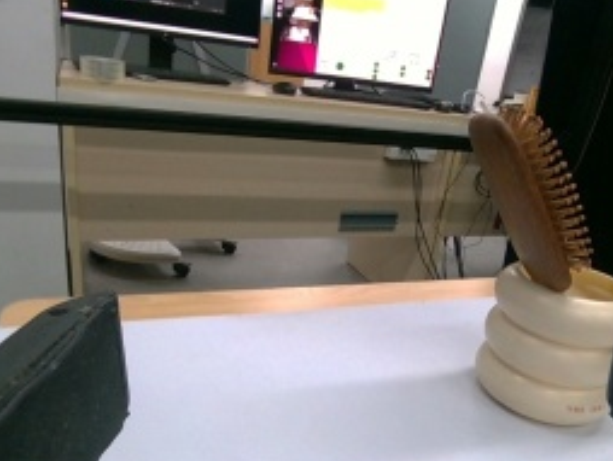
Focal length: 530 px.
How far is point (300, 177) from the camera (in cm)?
158.3
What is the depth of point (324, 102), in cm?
151.3
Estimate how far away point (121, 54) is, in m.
2.00
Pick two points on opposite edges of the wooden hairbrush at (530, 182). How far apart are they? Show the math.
True size: about 12.4 cm
Edges: (502, 112), (571, 284)
Size in pixels = sqrt((571 - 502)^2 + (284 - 112)^2) = 185 px
